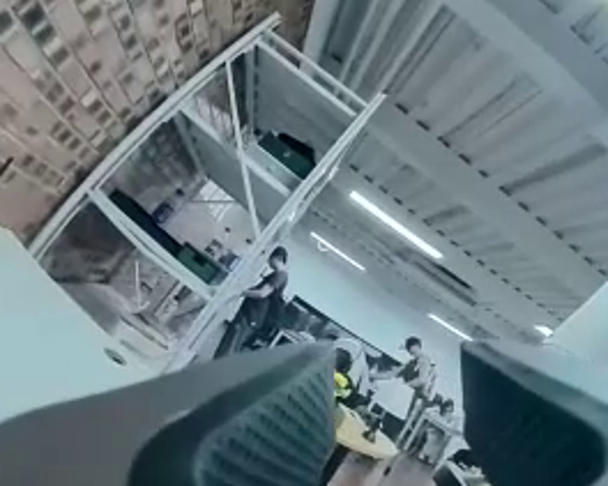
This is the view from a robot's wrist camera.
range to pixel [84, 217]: 1.45 m
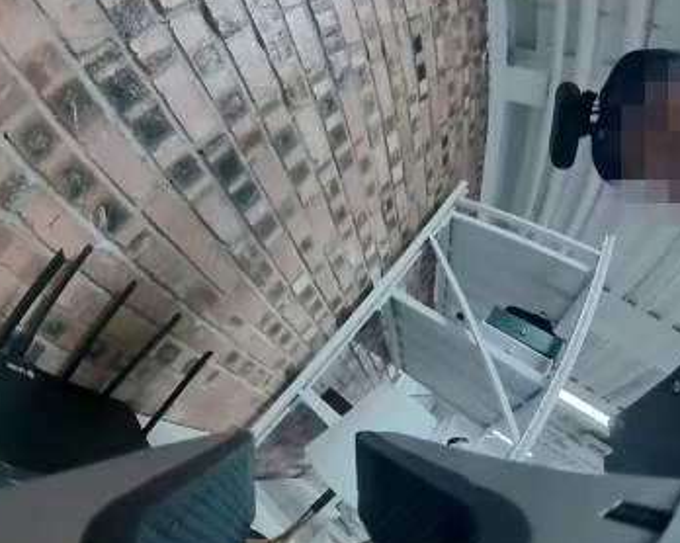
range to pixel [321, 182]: 0.66 m
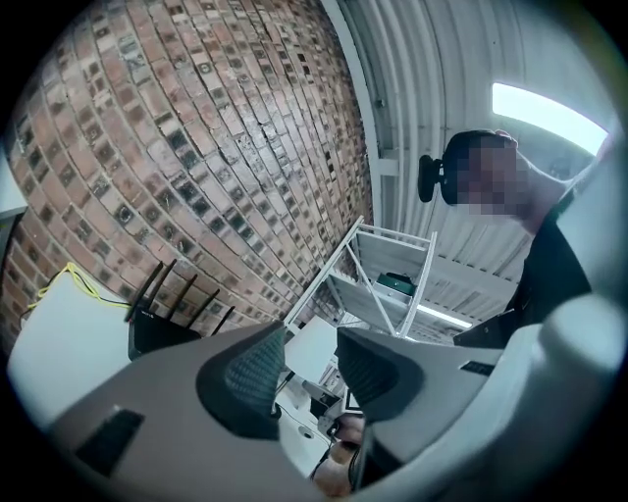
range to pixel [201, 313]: 0.50 m
